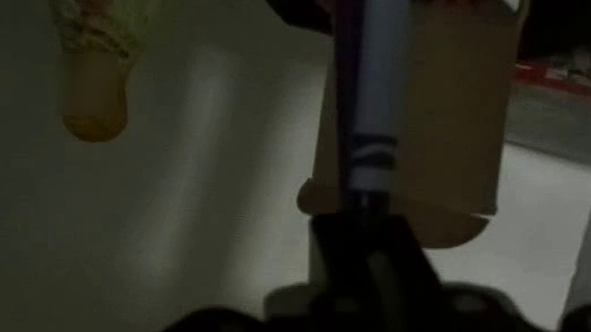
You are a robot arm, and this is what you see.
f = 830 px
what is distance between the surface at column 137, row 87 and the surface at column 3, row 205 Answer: roughly 0.125 meters
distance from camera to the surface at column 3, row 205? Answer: Its depth is about 0.537 meters.
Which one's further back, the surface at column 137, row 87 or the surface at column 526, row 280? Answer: I think the surface at column 526, row 280.
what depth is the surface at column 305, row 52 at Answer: About 0.649 meters from the camera.
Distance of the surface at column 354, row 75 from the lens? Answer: Somewhere near 0.177 meters.
